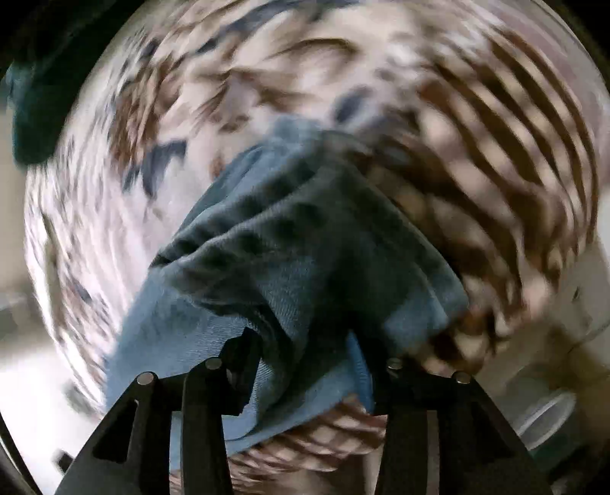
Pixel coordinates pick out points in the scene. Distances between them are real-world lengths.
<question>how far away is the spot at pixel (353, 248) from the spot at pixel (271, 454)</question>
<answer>Estimated: 33.8cm.</answer>
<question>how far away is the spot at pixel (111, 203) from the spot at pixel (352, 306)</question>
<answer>Estimated: 26.5cm.</answer>
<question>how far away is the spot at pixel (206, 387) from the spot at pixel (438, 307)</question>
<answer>Estimated: 12.8cm.</answer>
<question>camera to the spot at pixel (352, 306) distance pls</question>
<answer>12.5cm.</answer>
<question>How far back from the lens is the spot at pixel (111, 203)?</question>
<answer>18.2cm from the camera.</answer>
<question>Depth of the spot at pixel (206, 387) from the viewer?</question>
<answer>That's 6.1cm.</answer>
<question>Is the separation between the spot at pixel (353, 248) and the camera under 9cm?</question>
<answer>no</answer>
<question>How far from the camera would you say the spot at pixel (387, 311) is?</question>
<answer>I'd say 12.2cm.</answer>
